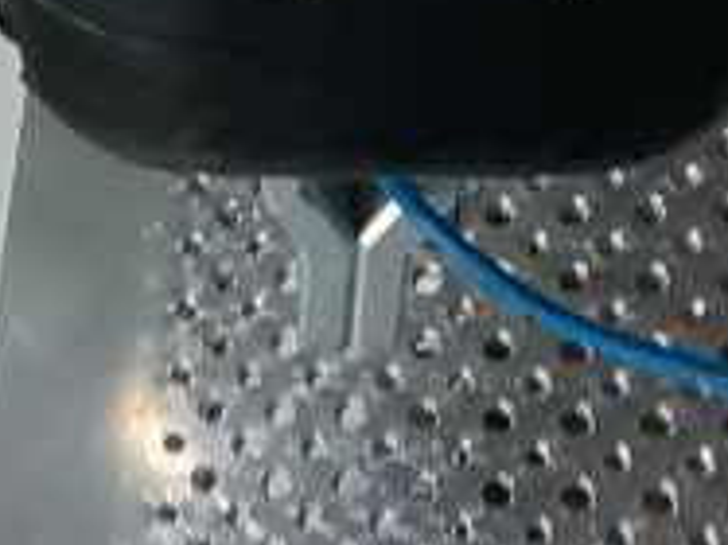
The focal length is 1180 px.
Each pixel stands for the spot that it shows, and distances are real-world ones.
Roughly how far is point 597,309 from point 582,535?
0.060 m

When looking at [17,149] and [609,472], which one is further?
[17,149]

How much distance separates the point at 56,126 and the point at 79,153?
1.3 centimetres

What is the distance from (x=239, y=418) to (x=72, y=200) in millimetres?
89

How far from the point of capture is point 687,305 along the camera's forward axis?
32.8 cm

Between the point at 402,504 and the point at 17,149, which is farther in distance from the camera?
the point at 17,149

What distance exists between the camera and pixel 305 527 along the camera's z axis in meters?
0.326

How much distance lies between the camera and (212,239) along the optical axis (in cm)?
35.2

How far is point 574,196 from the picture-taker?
0.340m

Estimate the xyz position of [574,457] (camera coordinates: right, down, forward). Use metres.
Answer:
(0.055, 0.048, 0.319)

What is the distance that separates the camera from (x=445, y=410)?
32.7 cm

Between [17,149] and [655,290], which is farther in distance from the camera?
[17,149]

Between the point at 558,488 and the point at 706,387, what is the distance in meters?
0.047

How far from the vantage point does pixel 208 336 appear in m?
0.343

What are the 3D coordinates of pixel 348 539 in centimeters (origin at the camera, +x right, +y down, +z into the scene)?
(-0.4, 7.2, 32.0)

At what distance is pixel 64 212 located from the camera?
36.1 cm

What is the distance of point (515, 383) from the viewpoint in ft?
1.072

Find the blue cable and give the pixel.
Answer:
[683,363]
